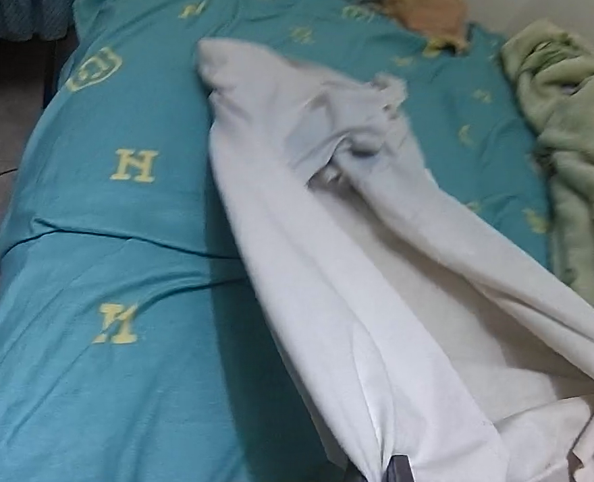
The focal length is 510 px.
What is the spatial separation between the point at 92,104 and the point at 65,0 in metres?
0.612

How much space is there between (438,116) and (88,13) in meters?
0.647

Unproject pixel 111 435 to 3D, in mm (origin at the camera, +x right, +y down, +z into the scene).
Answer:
(-142, 135, 335)

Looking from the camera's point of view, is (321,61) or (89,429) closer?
(89,429)

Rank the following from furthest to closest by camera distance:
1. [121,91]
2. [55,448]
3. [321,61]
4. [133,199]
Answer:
1. [321,61]
2. [121,91]
3. [133,199]
4. [55,448]

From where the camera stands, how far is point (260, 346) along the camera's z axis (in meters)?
0.416

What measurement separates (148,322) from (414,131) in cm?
52.1

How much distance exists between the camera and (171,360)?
389 mm

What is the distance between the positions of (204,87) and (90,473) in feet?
1.612

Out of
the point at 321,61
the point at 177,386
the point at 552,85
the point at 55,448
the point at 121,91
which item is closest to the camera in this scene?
the point at 55,448

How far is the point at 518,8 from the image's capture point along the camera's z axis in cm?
142.0

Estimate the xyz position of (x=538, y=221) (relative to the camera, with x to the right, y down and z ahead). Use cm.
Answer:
(38.0, -4.3, 74.2)

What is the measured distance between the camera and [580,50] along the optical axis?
0.993 meters

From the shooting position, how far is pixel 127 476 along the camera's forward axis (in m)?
0.320

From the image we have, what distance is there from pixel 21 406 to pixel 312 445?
0.235 m

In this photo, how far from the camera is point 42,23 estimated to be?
3.175 feet

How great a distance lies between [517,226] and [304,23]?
520 millimetres

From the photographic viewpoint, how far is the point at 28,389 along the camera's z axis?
0.341 metres

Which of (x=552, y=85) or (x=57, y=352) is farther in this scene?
(x=552, y=85)

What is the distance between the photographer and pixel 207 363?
39.6cm

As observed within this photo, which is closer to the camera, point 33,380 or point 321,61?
point 33,380

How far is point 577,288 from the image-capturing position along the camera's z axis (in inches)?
23.25

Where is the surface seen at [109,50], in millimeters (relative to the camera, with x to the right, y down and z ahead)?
(-272, -281, 653)
